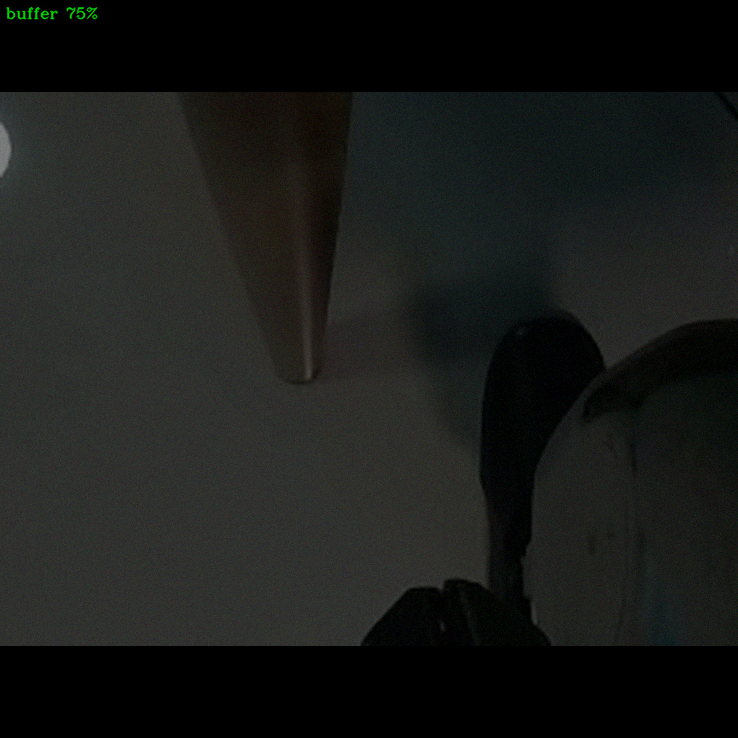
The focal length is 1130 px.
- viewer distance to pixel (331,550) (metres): 0.635
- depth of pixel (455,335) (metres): 0.617
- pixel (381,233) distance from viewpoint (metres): 0.609
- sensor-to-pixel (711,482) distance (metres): 0.200
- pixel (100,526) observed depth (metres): 0.638
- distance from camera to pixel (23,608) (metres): 0.647
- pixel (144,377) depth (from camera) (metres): 0.625
